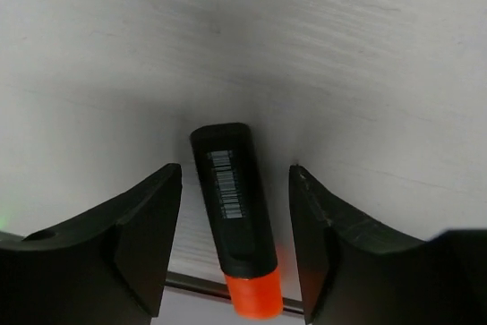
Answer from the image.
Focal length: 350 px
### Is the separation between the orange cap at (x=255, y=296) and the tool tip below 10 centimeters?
Yes

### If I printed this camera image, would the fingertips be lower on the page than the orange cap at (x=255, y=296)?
No

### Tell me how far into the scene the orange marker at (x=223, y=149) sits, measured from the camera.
14 centimeters

